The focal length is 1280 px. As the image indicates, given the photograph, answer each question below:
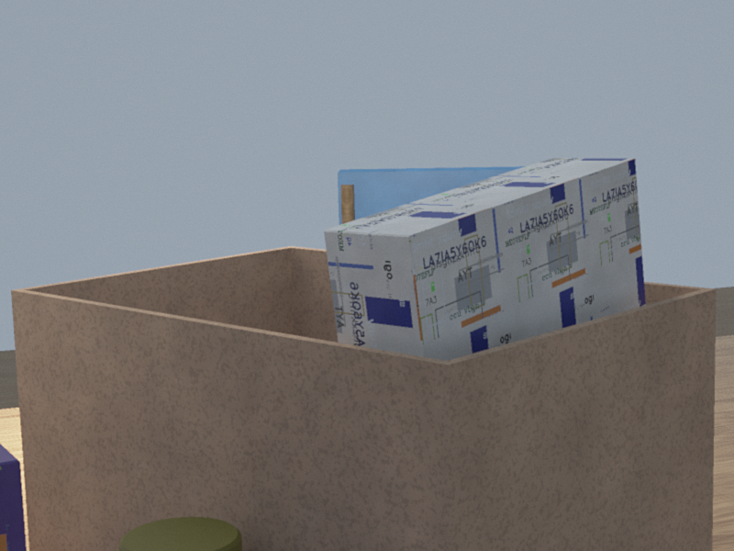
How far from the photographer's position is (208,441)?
0.734 meters

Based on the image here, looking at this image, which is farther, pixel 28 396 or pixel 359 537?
pixel 28 396

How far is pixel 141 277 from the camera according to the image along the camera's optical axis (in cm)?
93.1

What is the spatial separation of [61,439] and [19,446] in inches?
18.49

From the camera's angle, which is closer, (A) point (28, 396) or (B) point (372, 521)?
(B) point (372, 521)

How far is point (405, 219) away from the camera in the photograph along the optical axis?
66.1 centimetres

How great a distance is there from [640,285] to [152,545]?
0.327 metres

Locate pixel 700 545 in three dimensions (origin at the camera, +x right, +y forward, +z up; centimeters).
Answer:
(21.0, 80.3, -17.0)

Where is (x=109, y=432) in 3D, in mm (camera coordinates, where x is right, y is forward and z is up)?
(-161, 802, -99)

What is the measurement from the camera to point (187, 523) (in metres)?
0.703

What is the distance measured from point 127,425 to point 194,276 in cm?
20.3

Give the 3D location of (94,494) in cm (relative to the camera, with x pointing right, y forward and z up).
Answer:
(-17.5, 82.2, -14.1)

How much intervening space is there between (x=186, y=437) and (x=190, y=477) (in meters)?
0.024

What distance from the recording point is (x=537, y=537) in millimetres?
669

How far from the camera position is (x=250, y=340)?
69.8 cm

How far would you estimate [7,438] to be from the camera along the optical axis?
4.308ft

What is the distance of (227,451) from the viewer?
0.724m

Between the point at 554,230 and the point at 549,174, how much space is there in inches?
1.92

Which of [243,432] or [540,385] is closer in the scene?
[540,385]

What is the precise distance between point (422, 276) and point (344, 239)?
4.8cm

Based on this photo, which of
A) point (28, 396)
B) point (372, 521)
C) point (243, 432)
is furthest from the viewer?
point (28, 396)

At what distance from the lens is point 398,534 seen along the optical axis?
0.640m

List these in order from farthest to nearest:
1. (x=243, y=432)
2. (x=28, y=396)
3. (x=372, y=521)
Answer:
(x=28, y=396) → (x=243, y=432) → (x=372, y=521)
